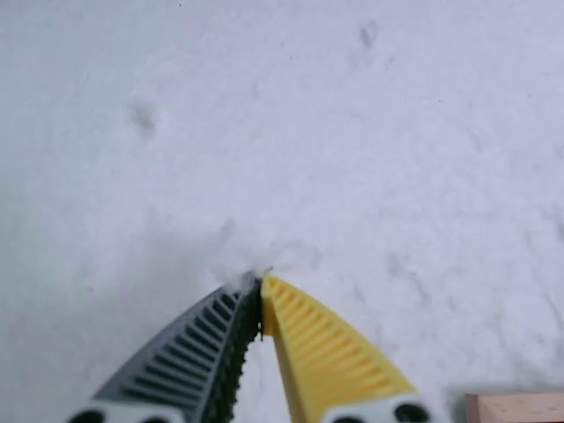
In this image, point [431, 33] is behind point [322, 188] by roughly 3.8 cm.
The estimated depth of point [248, 263] from the camera is 15.7 cm.
Seen from the camera, point [328, 196] lies at a depth of 17.1 cm.
The distance between the camera and point [509, 142] comes out to 18.8 cm.
